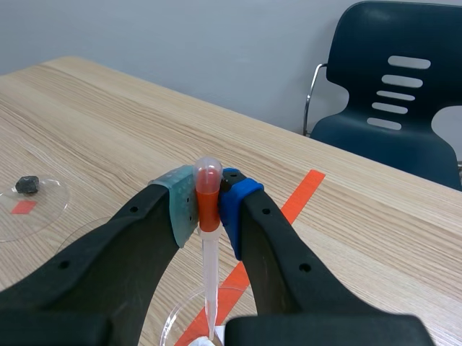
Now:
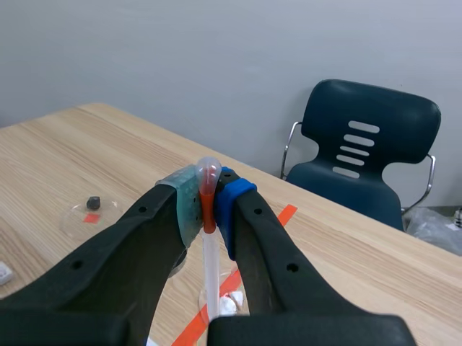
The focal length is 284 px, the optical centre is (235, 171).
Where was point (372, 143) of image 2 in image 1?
[419, 84]
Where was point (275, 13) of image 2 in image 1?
out of view
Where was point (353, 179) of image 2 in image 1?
[393, 131]
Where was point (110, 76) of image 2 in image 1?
[88, 26]
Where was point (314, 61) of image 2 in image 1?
out of view
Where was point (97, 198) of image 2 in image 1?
[31, 178]
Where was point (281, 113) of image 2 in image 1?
[300, 55]
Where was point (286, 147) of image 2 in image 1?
[308, 97]
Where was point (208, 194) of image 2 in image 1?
moved
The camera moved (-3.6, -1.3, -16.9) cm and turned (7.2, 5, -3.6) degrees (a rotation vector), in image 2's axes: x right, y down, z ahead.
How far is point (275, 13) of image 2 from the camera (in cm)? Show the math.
Same point in image 1: out of view, so can't triangulate
Depth by eye ≈ 92.3 cm
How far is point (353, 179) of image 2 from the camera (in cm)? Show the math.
Same point in image 1: (393, 131)
Lens distortion: small
Without the rotation = (393, 131) rotated by (-7.2, -5, 3.6) degrees = (362, 177)
Parallax in x = 362 - 353 = 9 px, too small to triangulate
Depth by eye ≈ 115.8 cm
